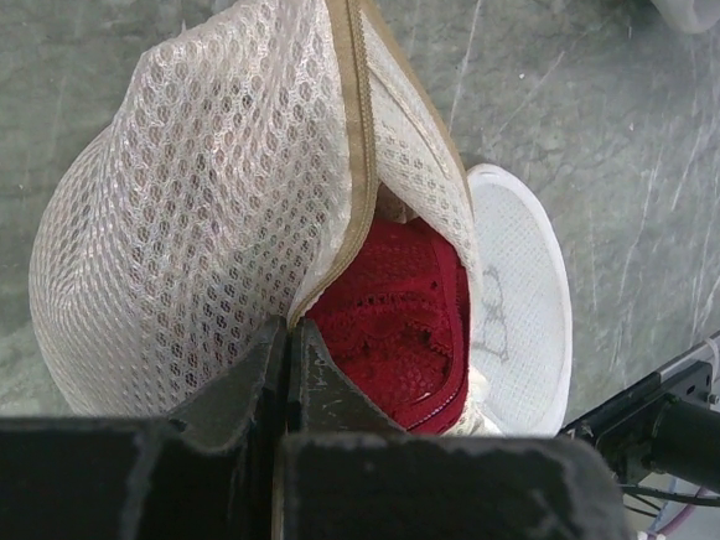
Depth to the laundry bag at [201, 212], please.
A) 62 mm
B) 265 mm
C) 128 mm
C
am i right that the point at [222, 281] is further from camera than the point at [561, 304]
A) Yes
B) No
B
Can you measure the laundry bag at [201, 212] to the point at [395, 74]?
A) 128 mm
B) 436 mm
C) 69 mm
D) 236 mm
C
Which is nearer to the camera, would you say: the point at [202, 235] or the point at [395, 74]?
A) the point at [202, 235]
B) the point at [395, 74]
A
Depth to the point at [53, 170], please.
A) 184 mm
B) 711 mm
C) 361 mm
A
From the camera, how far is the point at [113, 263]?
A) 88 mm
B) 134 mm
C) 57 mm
B
